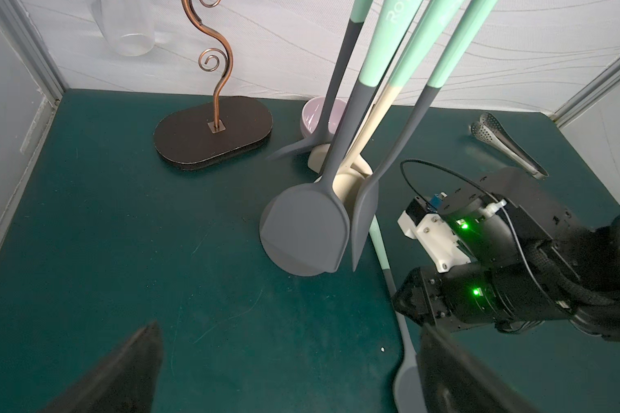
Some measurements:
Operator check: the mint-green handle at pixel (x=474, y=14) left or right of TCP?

Right.

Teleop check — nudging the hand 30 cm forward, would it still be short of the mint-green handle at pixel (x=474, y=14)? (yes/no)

No

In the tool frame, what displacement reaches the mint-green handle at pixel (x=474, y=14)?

Right: 10.0 cm / up: 10.0 cm / forward: 10.9 cm.

